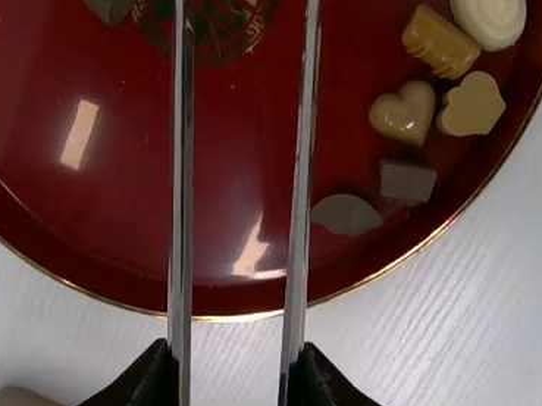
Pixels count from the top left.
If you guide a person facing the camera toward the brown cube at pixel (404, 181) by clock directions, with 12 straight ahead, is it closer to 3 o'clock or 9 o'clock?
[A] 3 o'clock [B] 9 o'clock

[B] 9 o'clock

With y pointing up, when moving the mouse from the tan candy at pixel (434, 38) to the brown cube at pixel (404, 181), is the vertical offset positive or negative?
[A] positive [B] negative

[B] negative

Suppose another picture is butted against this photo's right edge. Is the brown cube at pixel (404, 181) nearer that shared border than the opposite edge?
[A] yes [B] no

[A] yes

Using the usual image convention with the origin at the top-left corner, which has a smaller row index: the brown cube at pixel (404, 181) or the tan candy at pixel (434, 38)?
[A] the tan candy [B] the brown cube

[A] the tan candy

